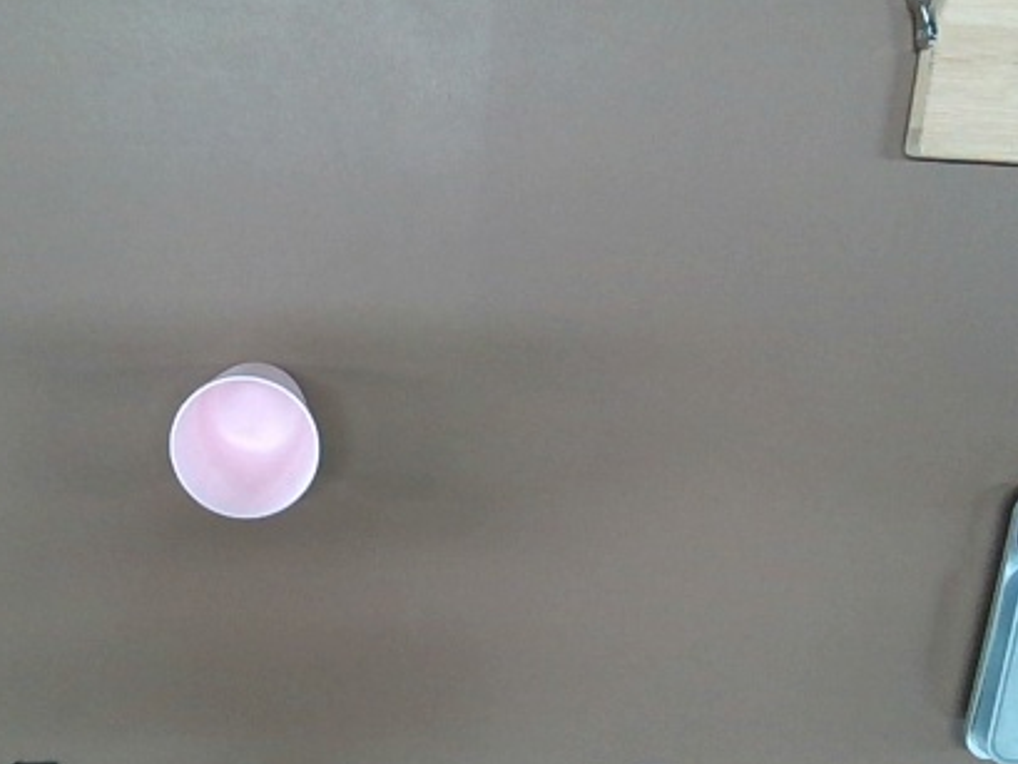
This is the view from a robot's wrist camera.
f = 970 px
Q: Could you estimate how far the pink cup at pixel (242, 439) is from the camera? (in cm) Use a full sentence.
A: From where the picture was taken, the pink cup at pixel (242, 439) is about 56.5 cm away.
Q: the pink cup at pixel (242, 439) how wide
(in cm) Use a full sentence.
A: Side to side, the width of the pink cup at pixel (242, 439) is about 7.7 cm.
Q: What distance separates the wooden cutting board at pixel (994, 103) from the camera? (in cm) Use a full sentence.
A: From the viewpoint of this photo, the wooden cutting board at pixel (994, 103) is 56.0 cm away.
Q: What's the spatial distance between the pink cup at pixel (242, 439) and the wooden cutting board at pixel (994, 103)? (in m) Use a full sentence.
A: Going straight from the pink cup at pixel (242, 439) to the wooden cutting board at pixel (994, 103) covers 0.482 m.
